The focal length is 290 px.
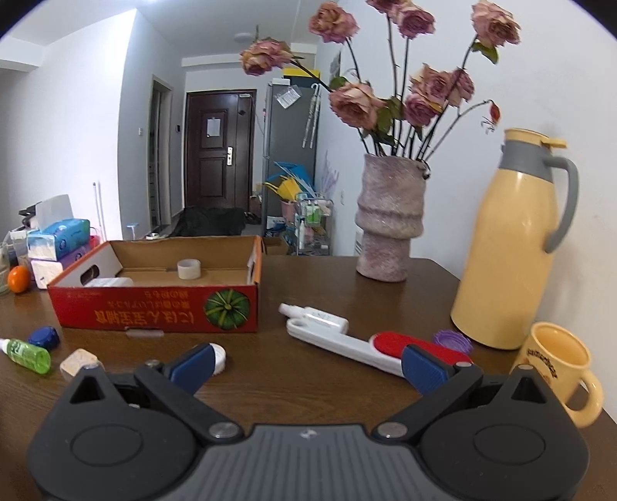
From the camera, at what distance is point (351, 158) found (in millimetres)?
1659

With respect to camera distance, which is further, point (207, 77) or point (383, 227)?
point (207, 77)

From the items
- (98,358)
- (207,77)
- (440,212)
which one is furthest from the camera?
(207,77)

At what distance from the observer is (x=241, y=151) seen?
4.254 m

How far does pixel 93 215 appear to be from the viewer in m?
2.245

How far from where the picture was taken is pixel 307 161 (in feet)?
9.460

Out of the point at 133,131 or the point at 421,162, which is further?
the point at 133,131

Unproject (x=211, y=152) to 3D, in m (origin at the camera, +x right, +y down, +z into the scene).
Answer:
(-1.611, -2.046, 4.169)

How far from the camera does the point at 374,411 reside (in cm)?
25.6

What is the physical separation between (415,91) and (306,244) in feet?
5.842

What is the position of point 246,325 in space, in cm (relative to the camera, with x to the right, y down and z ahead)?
(-8.2, 6.2, 36.4)

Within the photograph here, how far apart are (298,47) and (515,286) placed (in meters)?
3.876

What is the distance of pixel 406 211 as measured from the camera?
0.482 meters

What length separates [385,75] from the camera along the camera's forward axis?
3.443 feet

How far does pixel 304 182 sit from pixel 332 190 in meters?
0.308

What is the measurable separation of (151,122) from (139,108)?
0.626m

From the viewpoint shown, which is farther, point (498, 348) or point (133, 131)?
point (133, 131)

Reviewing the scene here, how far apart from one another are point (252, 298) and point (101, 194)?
9.279 ft

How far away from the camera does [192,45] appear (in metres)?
2.770

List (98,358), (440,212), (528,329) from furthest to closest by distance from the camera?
1. (440,212)
2. (528,329)
3. (98,358)

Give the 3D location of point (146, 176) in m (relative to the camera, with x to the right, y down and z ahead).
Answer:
(-1.977, -1.225, 2.910)

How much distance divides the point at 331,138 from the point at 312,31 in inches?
78.84

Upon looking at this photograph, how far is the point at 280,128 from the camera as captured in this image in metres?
2.699
